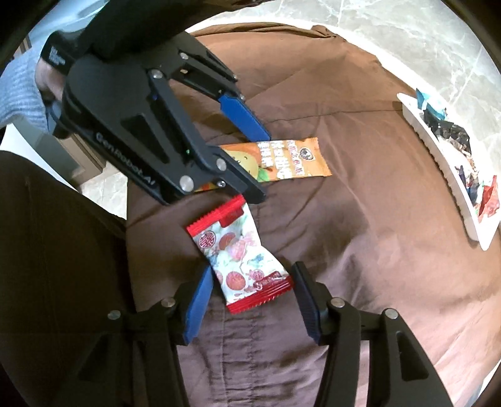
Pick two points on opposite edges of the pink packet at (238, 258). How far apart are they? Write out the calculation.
Physical size ≈ 6.9 cm
Edges: (211, 211), (265, 302)
Apparent size = sqrt((265 - 211)^2 + (302 - 211)^2) = 106 px
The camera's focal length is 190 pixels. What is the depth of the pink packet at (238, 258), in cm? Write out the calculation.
Distance = focal length * physical size / apparent size = 190 * 6.9 / 106 = 12.4 cm
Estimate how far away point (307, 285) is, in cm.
8.9
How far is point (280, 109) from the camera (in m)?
0.194
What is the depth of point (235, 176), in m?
0.113
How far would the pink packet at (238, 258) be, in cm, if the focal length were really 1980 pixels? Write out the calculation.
Distance = focal length * physical size / apparent size = 1980 * 6.9 / 106 = 128.9 cm
